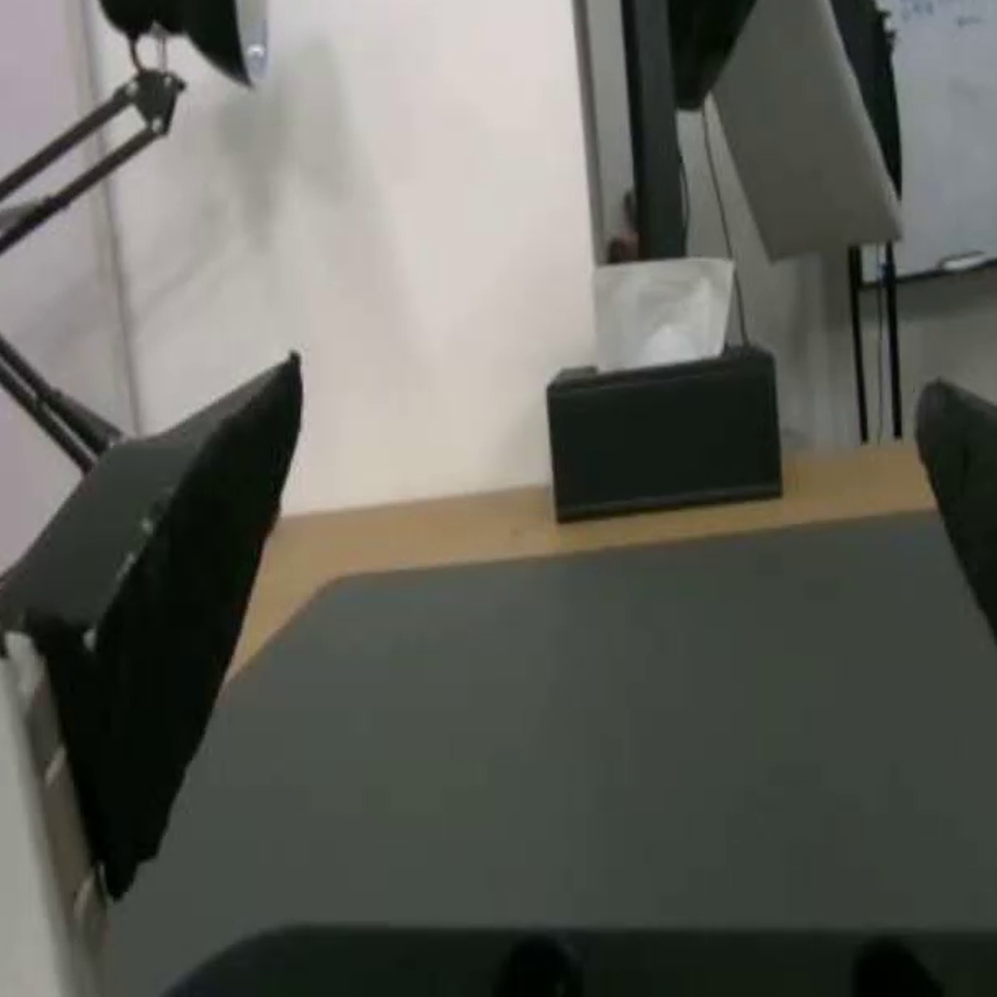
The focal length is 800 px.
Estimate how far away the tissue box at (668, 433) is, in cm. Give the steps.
Actual size ≈ 19.7 cm
Endpoints: (552, 447), (777, 420)
Apparent size = sqrt((777 - 552)^2 + (447 - 420)^2) = 227 px
Depth = focal length * actual size / apparent size = 800 * 19.7 / 227 = 69.4 cm
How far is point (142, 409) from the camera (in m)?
0.922
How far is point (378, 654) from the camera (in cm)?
51.1
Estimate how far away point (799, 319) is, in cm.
294.9
